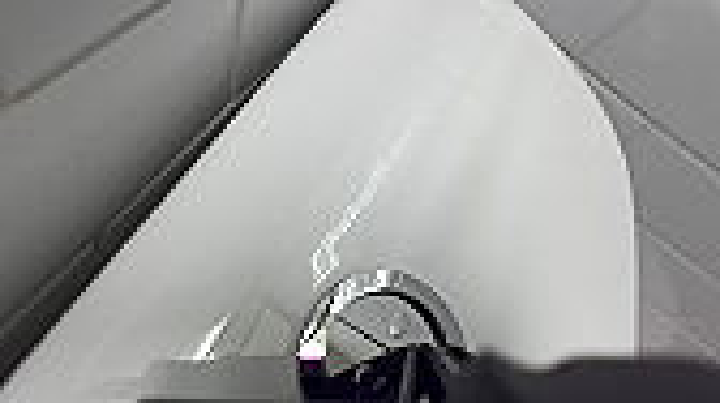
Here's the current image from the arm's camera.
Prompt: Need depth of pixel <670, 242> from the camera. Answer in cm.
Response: Maybe 37.7 centimetres.

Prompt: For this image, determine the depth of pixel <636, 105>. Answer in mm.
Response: I'd estimate 313 millimetres.

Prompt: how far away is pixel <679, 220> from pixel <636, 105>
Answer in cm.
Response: It's about 12.9 centimetres.

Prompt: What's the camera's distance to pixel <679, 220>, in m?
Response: Approximately 0.357 metres.

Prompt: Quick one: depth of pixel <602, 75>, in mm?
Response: 312 millimetres.

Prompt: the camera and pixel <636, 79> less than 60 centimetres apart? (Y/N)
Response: Y.

